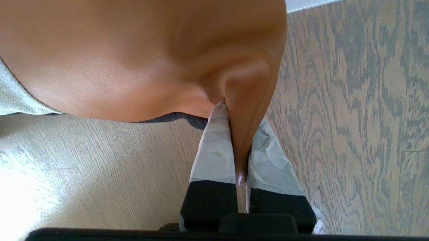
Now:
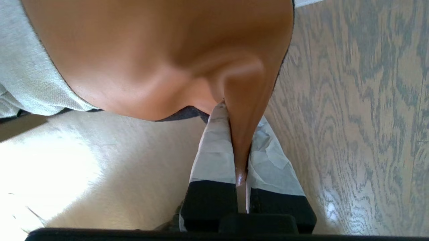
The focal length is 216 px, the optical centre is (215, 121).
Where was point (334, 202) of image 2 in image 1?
[323, 218]
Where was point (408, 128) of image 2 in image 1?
[394, 139]
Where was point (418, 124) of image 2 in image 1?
[403, 134]
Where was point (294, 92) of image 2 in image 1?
[281, 104]
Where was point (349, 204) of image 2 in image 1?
[338, 220]
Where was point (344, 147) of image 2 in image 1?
[333, 160]
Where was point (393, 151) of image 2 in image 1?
[380, 163]
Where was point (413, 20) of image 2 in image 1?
[396, 32]
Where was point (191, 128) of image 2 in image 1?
[169, 145]
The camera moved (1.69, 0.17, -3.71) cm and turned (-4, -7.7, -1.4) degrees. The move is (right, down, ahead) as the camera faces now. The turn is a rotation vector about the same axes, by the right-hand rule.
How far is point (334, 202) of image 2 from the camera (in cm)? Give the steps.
Same point in image 1: (323, 218)
Lens distortion: small
Without the rotation = (323, 218) rotated by (4, 7.7, 1.4) degrees = (356, 210)
Parallax in x = 356 - 334 = 22 px
Pixels from centre = 356 - 215 = 141 px
Depth = (focal length * move right - pixels from centre * move ahead) / parallax = (216 * 1.69 - 141 * (-3.71)) / 22 = (365.04 - (-523.11)) / 22 = 888.15 / 22 = 40.4 cm
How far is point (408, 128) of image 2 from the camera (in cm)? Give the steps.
Same point in image 1: (394, 139)
Lens distortion: small
Without the rotation = (394, 139) rotated by (4, 7.7, 1.4) degrees = (448, 131)
Parallax in x = 448 - 408 = 40 px
Pixels from centre = 448 - 215 = 233 px
Depth = (focal length * move right - pixels from centre * move ahead) / parallax = (216 * 1.69 - 233 * (-3.71)) / 40 = (365.04 - (-864.43)) / 40 = 1229.47 / 40 = 30.7 cm
